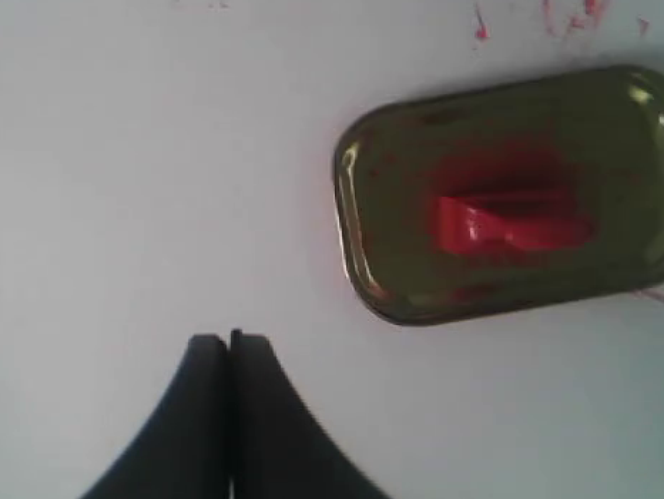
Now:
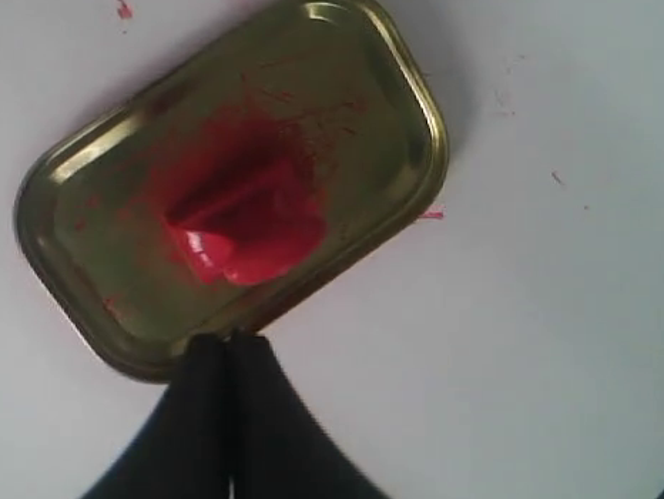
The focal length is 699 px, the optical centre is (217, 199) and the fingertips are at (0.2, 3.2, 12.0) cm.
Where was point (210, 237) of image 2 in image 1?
[485, 216]
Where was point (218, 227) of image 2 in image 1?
[494, 210]
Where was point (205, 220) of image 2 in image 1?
[483, 203]
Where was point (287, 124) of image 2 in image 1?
[569, 166]
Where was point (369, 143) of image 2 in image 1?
[630, 211]
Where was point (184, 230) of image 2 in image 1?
[464, 204]
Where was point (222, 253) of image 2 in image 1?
[491, 231]
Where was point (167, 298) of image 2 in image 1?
[414, 259]
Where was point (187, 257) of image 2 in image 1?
[449, 231]
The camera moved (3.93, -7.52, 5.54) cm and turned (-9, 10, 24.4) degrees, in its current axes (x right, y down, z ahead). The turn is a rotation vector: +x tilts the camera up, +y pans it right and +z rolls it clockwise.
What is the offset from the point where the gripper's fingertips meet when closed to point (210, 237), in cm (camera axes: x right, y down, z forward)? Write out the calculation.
Same point in image 1: (485, 216)
Lens distortion: small
Corrected for the turn = (485, 216) rotated by (9, -10, -24.4) degrees = (321, 26)
Disparity in y = 26 − 237 = -211 px
Pixels from centre = 26 − 199 = -173 px
Depth = (focal length × move down − pixels from centre × move ahead) ÷ disparity = (699 × (-7.52) − (-173) × 5.54) ÷ (-211) = (-5256.48 − (-958.42)) ÷ (-211) = -4298.06 ÷ (-211) = 20.4 cm
Right of the camera = (x − centre x) × depth ÷ focal length = (210 − 217) × 20.4 ÷ 699 = -0.2 cm
Down from the camera = (y − centre y) × depth ÷ focal length = (237 − 199) × 20.4 ÷ 699 = 1.1 cm
From the fingertips = (right, down, depth) − fingertips = (-0.2, 1.1, 20.4) − (0.2, 3.2, 12.0) = (-0.4, -2.1, 8.4) cm
Between the fingers? no
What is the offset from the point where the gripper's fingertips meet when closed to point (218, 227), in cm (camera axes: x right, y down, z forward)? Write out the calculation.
Same point in image 1: (494, 210)
Lens distortion: small
Corrected for the turn = (494, 210) rotated by (9, -10, -24.4) degrees = (326, 17)
Disparity in y = 17 − 227 = -210 px
Pixels from centre = 17 − 199 = -182 px
Depth = (focal length × move down − pixels from centre × move ahead) ÷ disparity = (699 × (-7.52) − (-182) × 5.54) ÷ (-210) = (-5256.48 − (-1008.28)) ÷ (-210) = -4248.2 ÷ (-210) = 20.2 cm
Right of the camera = (x − centre x) × depth ÷ focal length = (218 − 217) × 20.2 ÷ 699 = 0.0 cm
Down from the camera = (y − centre y) × depth ÷ focal length = (227 − 199) × 20.2 ÷ 699 = 0.8 cm
From the fingertips = (right, down, depth) − fingertips = (0.0, 0.8, 20.2) − (0.2, 3.2, 12.0) = (-0.2, -2.4, 8.2) cm
Between the fingers? no
